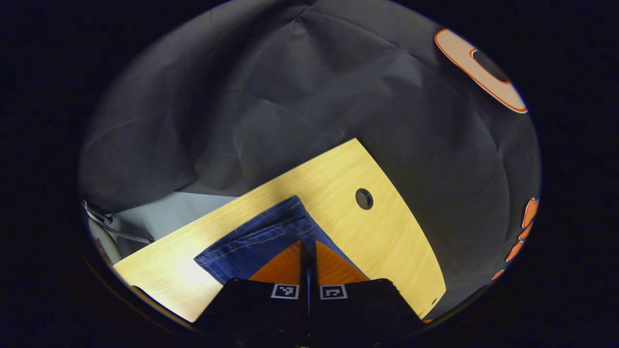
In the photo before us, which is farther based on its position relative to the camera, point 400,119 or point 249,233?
point 400,119

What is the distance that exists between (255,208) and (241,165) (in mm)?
535

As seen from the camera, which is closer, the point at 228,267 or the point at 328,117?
the point at 228,267

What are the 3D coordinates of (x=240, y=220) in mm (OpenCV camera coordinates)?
(-106, 72, 211)

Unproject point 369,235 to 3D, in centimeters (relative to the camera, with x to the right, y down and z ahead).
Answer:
(13.7, 14.8, 31.6)

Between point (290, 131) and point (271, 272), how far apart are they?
0.487m

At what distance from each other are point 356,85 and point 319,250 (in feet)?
1.273

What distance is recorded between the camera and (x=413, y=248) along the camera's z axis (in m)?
0.370

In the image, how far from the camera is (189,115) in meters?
0.347

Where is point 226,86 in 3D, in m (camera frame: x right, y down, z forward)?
(-0.259, -0.323, 0.348)

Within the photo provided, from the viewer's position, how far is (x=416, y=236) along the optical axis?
0.400m

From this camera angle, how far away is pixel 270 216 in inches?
9.05

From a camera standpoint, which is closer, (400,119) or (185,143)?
(400,119)

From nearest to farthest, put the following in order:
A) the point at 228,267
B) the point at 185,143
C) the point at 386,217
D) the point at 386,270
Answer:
the point at 228,267, the point at 386,270, the point at 386,217, the point at 185,143

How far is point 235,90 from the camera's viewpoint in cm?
37.5

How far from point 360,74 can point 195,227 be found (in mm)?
470

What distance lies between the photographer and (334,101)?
1.210 feet

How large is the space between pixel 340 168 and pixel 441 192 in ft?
0.935

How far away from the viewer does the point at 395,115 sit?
0.963ft

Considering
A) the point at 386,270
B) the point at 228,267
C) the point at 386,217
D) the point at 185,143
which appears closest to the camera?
the point at 228,267

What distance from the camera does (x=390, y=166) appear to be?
39.2 centimetres

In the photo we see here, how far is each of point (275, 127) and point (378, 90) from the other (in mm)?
353

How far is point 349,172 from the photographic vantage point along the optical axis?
1.228 ft
